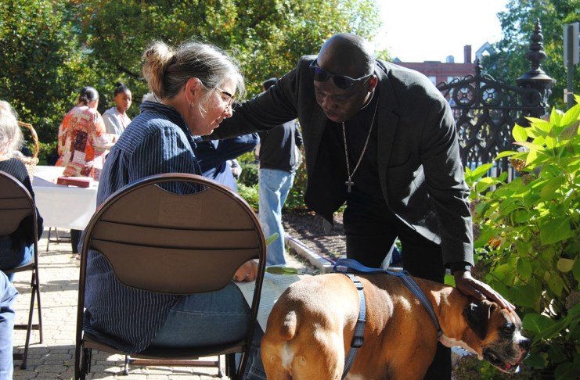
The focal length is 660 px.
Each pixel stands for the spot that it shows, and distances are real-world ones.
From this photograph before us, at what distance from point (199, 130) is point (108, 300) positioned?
0.79 m

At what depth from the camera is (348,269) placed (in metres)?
2.65

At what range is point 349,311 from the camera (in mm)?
2180

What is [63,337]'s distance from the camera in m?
5.06

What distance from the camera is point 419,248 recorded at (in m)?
3.05

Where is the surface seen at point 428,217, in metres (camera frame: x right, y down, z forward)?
(0.63, 0.13, 3.00)

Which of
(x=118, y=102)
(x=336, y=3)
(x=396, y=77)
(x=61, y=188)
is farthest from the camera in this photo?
(x=336, y=3)

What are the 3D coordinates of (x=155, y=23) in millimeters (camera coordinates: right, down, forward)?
(-3532, -4384, 17281)

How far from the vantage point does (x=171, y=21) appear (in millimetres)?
16562

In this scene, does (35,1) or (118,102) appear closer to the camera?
(118,102)

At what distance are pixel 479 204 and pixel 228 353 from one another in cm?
169

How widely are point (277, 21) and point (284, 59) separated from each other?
1749mm

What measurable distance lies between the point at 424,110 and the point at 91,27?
18447 millimetres

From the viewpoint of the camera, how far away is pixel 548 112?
8305 millimetres

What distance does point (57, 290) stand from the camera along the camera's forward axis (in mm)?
6633

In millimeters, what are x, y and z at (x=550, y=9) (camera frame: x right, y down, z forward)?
(15814, -10946, 39969)

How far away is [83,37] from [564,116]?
711 inches

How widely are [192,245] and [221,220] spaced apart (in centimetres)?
13

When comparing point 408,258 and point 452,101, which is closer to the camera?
point 408,258

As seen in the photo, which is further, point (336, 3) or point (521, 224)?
point (336, 3)

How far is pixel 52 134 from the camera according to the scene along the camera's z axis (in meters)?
18.4

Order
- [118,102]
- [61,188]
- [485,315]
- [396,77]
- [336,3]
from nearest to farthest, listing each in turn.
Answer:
[485,315] < [396,77] < [61,188] < [118,102] < [336,3]

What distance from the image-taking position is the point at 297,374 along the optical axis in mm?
2000
